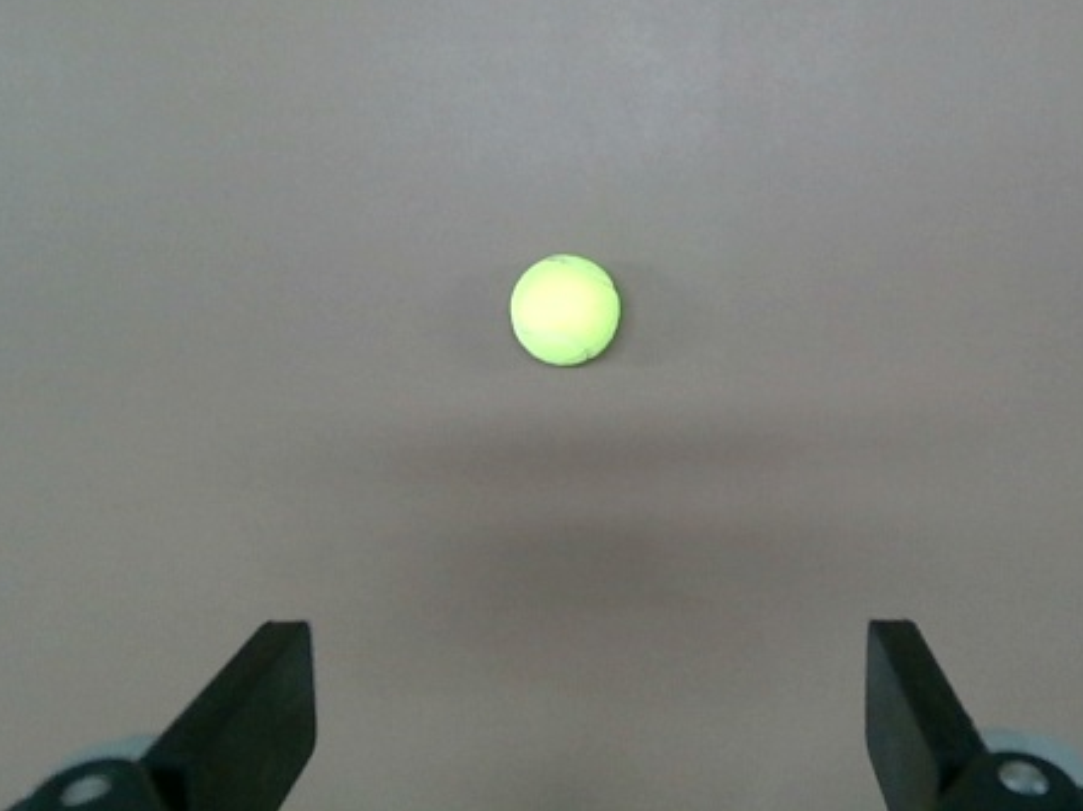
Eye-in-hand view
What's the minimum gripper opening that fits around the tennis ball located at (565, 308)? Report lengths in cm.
6.4 centimetres

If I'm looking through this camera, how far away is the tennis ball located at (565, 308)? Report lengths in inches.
21.8 inches

